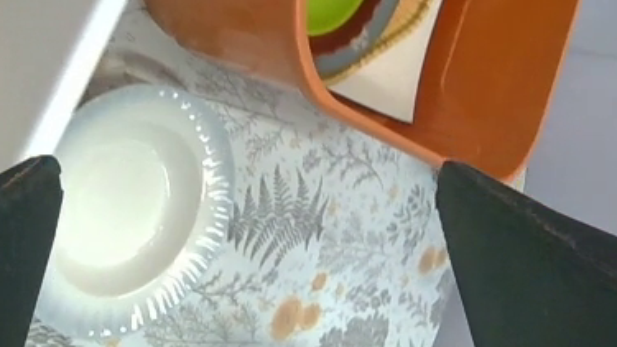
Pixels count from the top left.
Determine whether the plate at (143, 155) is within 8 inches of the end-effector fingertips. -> no
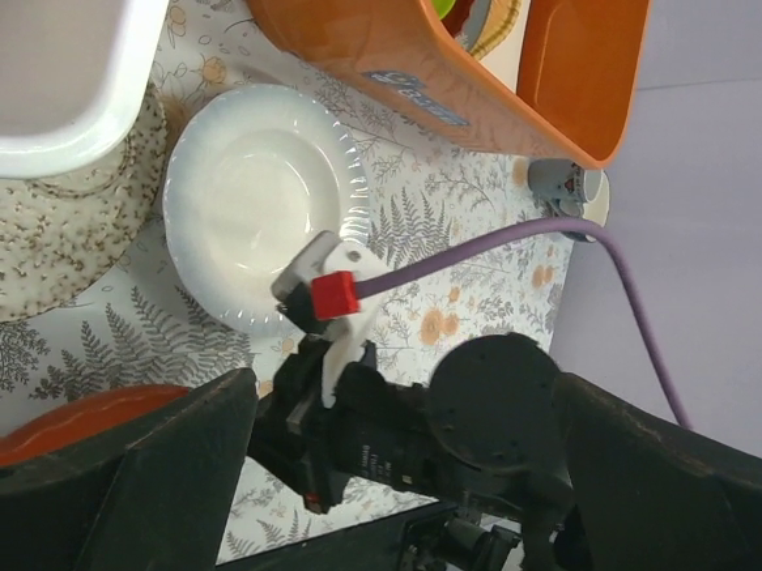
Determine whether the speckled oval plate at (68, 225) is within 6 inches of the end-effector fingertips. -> no
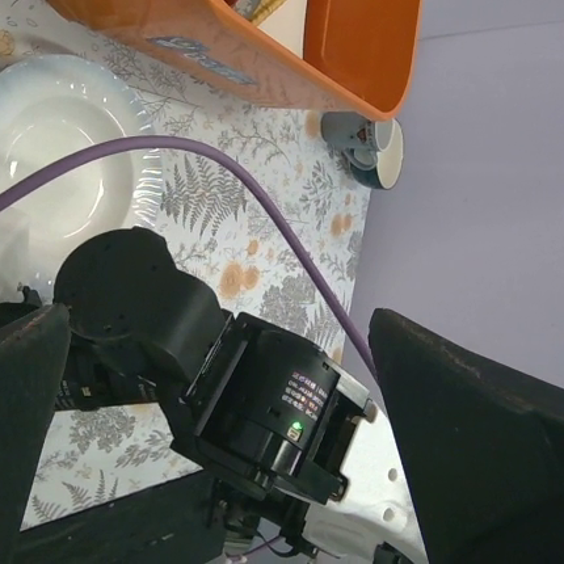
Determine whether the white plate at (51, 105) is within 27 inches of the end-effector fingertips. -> yes
